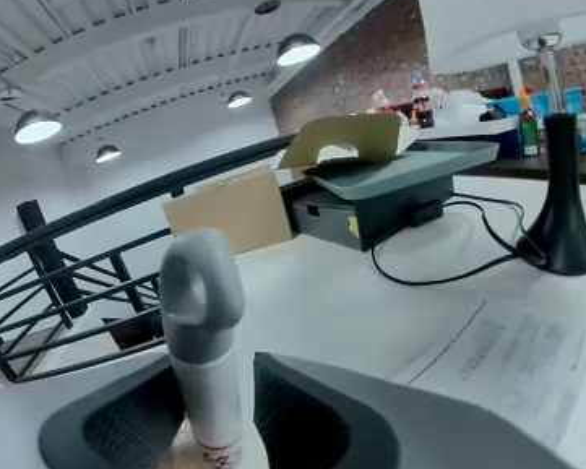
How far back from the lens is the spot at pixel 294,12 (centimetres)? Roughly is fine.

293cm.

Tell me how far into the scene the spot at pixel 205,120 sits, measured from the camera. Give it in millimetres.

4972mm.

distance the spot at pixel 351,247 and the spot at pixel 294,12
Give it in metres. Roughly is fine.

4.17m.

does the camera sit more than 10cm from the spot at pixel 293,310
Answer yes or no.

Yes.

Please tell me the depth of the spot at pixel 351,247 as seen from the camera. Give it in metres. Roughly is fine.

0.35m.

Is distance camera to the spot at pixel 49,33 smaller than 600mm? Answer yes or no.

No.

